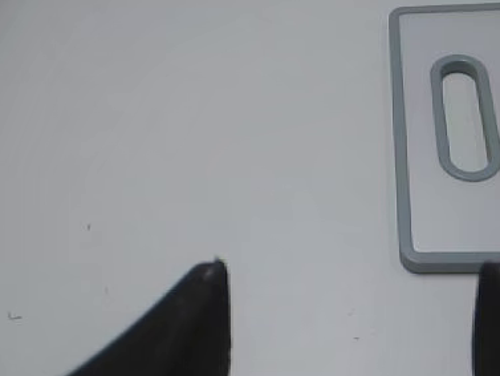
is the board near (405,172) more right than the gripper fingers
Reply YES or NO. YES
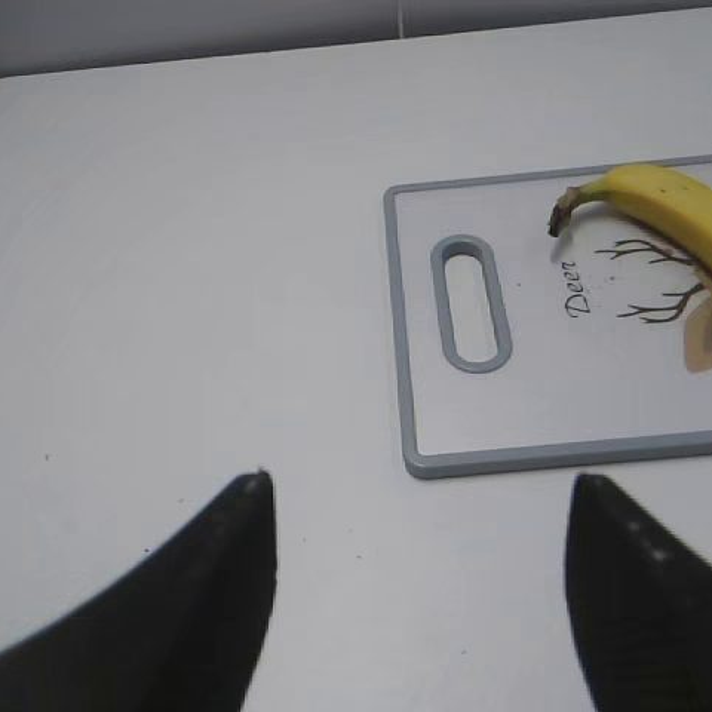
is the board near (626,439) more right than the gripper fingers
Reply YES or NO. YES
